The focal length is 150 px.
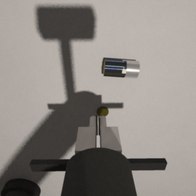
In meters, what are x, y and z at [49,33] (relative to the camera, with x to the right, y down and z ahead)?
(-0.069, -0.092, 0.206)

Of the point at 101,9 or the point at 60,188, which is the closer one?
the point at 101,9

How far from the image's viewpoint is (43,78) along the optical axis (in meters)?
0.24

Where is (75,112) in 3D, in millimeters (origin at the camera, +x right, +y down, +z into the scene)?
(-42, 26, 268)

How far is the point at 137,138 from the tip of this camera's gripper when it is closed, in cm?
14.7

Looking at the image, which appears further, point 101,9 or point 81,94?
point 81,94

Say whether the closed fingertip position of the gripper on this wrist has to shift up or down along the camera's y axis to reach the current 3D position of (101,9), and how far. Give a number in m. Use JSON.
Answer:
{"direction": "up", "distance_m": 0.148}

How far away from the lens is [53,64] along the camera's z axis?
0.23m

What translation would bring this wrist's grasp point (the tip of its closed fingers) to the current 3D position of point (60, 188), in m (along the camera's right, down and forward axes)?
(-0.097, 0.204, 0.187)

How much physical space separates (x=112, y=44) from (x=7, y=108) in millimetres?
215

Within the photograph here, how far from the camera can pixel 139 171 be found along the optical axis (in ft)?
1.14

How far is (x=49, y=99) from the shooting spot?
255 millimetres

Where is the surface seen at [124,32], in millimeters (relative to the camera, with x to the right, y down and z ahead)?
(38, -94, 207)

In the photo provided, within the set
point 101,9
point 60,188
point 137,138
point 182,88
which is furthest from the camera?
point 60,188

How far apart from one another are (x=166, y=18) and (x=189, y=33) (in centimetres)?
4.1

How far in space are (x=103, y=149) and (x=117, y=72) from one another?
12.4 cm

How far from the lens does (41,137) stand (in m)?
0.29

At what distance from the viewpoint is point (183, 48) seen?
0.22 meters

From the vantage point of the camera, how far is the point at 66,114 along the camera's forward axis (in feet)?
0.88

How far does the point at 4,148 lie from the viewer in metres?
0.31

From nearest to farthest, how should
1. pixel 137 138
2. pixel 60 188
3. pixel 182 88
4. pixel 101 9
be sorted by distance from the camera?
pixel 101 9, pixel 182 88, pixel 137 138, pixel 60 188

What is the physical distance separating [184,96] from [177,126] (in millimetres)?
66

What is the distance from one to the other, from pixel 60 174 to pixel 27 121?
161 millimetres

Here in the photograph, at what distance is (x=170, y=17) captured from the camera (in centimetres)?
19.9

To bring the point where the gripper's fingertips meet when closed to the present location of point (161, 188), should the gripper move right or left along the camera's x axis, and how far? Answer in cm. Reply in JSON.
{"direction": "right", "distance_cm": 16.5}

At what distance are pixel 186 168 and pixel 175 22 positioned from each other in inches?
12.77
